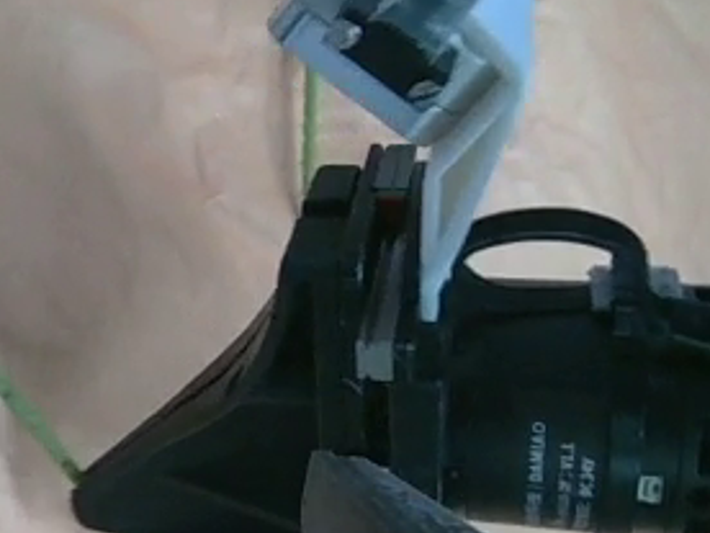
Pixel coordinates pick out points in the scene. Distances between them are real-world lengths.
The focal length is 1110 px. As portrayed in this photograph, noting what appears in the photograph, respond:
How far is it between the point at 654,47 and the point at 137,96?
24.6 centimetres

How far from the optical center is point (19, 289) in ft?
1.10

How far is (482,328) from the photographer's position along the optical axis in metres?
0.25

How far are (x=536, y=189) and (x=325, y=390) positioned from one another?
0.781 ft

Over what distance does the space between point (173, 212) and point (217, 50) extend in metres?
0.07

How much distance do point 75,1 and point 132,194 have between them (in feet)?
0.23

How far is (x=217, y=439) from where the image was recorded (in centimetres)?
27.4

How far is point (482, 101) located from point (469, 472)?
8.0 centimetres

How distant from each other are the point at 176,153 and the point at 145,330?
6.5 cm

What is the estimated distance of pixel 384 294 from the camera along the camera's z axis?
0.23 metres

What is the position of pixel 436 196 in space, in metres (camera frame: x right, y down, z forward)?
(0.014, -0.013, 0.228)

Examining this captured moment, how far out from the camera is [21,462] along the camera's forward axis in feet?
1.06

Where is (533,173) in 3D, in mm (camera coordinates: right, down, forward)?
(66, -35, 467)

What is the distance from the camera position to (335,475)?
0.444 feet

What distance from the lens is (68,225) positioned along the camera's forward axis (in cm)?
35.2

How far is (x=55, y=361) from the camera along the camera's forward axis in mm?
338

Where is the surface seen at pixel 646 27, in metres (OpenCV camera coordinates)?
(0.118, -0.101, 0.521)

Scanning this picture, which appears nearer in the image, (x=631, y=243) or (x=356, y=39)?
(x=356, y=39)

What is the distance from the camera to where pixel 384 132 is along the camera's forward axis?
44.2 cm
